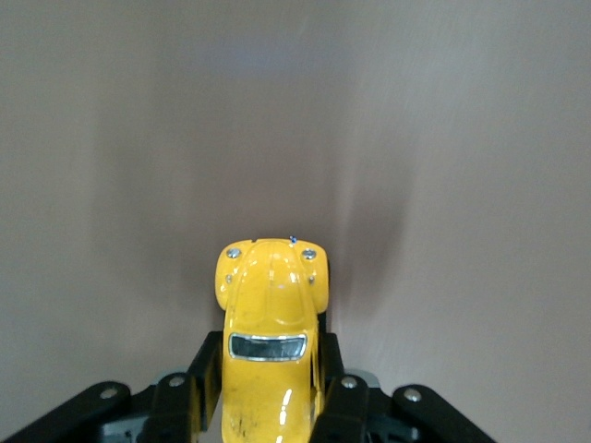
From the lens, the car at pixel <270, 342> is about 129 mm away.
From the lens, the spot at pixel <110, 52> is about 150 mm away.
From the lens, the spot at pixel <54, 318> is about 168 mm away.
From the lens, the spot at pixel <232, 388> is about 127 mm away.
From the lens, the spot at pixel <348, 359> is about 160 mm away.
